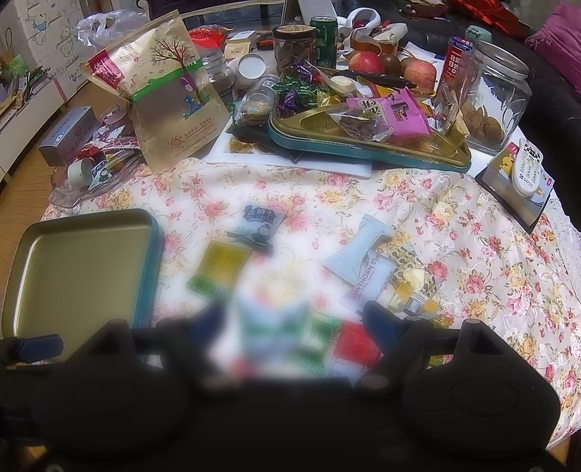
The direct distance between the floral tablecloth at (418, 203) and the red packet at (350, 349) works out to 19.3 cm.
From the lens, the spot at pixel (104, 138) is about 39.2 cm away.
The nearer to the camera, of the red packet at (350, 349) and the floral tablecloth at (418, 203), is the red packet.
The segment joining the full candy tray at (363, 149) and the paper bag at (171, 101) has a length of 27.6 cm.
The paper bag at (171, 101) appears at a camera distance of 32.2 cm.
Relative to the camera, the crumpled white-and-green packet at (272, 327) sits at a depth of 23.2 cm.
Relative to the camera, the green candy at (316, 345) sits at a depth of 23.3 cm.
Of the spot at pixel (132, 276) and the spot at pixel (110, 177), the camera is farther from the spot at pixel (110, 177).
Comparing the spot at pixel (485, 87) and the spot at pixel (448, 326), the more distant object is the spot at pixel (485, 87).
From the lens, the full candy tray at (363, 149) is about 31.4 cm away.
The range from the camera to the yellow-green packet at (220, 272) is 27.3 cm.
